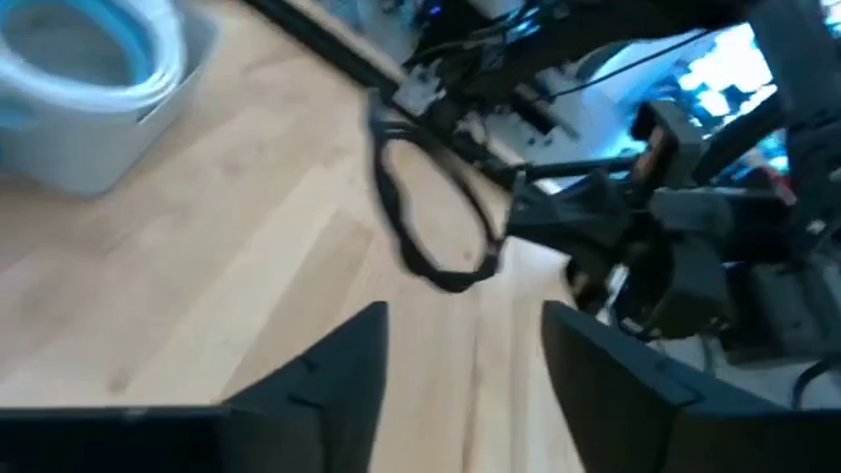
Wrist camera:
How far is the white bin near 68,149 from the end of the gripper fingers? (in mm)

303 millimetres

